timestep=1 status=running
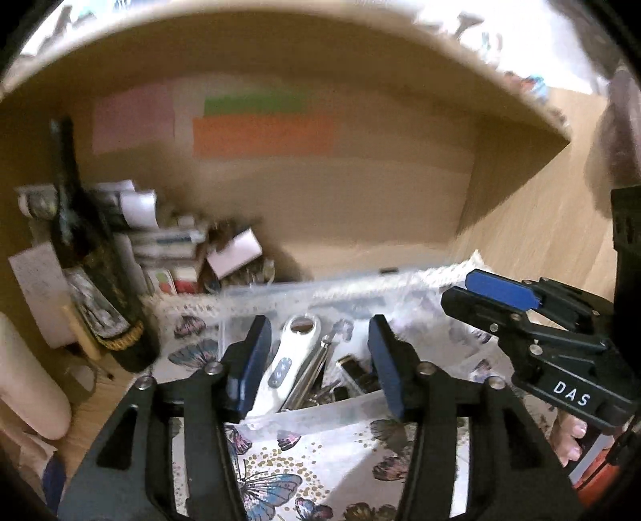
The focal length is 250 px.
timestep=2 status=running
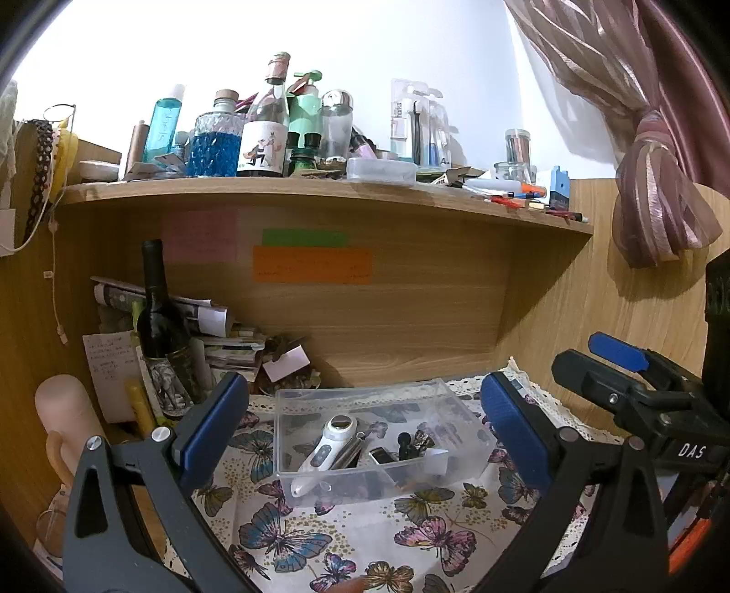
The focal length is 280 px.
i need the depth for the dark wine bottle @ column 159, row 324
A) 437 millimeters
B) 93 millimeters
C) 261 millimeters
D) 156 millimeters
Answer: C
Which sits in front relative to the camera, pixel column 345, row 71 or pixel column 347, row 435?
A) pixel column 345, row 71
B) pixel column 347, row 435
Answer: B
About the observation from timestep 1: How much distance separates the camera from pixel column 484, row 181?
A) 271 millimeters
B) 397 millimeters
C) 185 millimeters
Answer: B
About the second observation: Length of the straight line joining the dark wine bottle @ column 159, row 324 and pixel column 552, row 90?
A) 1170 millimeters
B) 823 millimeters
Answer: B
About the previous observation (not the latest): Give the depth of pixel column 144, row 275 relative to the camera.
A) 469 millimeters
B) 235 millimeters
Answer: B
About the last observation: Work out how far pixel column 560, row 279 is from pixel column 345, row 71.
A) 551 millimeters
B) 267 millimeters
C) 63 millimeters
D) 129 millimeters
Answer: A
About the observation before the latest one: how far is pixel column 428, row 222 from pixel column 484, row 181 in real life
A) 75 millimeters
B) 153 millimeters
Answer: B
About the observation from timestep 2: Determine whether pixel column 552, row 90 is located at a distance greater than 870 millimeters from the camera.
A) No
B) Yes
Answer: A
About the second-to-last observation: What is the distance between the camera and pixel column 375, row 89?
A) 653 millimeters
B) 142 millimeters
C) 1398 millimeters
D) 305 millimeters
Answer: D
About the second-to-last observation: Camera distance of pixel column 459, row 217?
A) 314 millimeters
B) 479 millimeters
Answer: B
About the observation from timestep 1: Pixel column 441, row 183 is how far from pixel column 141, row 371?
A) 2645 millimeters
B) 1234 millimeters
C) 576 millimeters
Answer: C
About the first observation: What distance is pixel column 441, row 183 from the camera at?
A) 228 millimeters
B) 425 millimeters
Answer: B
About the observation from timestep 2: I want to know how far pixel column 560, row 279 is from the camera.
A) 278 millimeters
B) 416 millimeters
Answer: B
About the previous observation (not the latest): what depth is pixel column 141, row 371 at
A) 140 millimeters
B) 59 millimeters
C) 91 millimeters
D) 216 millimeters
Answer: D
